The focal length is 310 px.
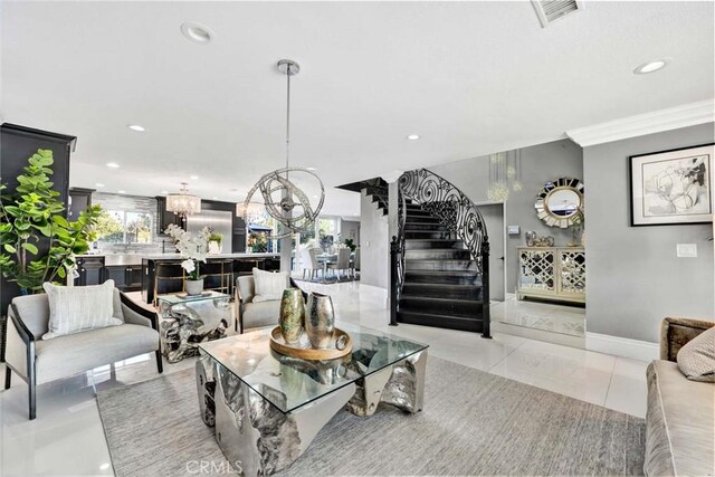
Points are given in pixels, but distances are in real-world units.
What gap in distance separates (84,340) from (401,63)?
10.5 feet

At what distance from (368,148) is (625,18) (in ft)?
9.08

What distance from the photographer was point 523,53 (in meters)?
2.09

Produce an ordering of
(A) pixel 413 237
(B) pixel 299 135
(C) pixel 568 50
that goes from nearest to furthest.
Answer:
1. (C) pixel 568 50
2. (B) pixel 299 135
3. (A) pixel 413 237

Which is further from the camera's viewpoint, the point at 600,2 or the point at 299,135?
the point at 299,135

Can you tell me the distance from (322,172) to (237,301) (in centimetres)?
258

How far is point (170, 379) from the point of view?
2.76m

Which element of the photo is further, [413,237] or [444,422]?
[413,237]

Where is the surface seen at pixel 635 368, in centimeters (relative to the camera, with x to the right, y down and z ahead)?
(273, 128, 305)

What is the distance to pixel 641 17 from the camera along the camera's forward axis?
176 cm

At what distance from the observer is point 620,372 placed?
2.95m

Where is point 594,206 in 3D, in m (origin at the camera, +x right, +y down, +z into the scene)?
(2.72, -0.37, 3.56)

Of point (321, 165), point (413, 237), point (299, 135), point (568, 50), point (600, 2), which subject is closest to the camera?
point (600, 2)

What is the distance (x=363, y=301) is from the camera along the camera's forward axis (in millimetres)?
6652

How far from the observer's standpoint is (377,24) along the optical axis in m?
1.81

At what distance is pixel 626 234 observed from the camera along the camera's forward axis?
3355 mm

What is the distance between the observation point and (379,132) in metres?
3.58

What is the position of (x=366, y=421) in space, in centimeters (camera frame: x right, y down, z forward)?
(7, 126, 214)

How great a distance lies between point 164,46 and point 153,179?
4.82 meters

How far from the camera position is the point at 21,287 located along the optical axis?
309 cm

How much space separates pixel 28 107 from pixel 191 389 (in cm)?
302

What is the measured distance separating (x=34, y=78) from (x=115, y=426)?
105 inches

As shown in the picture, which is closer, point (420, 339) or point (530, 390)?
point (530, 390)
